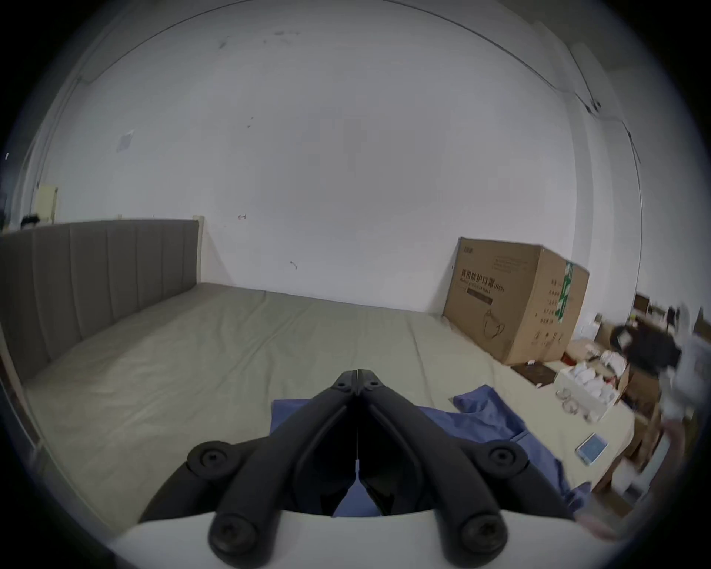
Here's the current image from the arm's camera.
<question>Range to pixel (187, 243) (cm)?</question>
<answer>approximately 85 cm</answer>
<question>depth of pixel (296, 377)
Report lengths in cm.</question>
<answer>approximately 48 cm</answer>
<question>hey which is further back, pixel (489, 285) or pixel (507, 225)</question>
<answer>pixel (507, 225)</answer>
